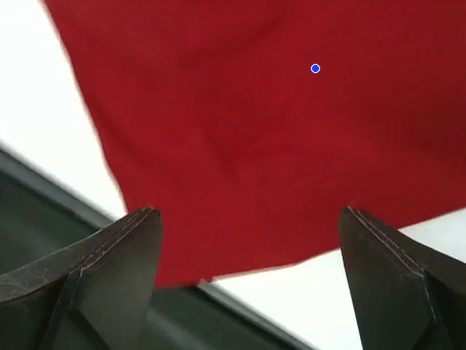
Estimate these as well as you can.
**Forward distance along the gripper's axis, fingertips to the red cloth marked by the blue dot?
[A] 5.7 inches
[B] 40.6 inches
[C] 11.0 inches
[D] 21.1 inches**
[A] 5.7 inches

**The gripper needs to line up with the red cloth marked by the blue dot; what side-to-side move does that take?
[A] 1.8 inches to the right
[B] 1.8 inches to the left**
[A] 1.8 inches to the right

